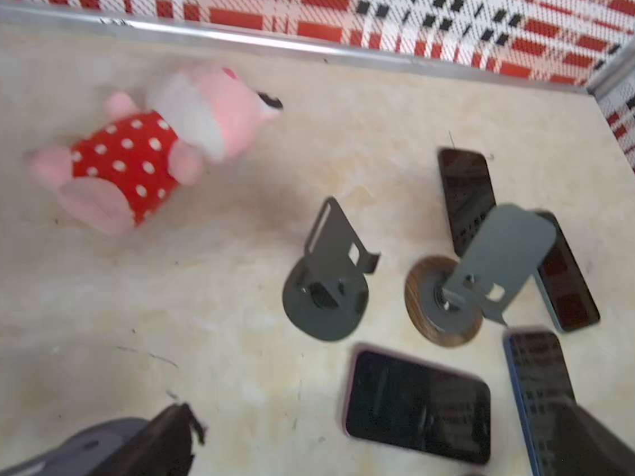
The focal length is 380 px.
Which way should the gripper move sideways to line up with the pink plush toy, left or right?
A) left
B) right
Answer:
A
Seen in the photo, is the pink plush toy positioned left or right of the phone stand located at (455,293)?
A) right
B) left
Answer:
B
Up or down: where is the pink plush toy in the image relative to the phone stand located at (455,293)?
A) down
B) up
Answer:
B
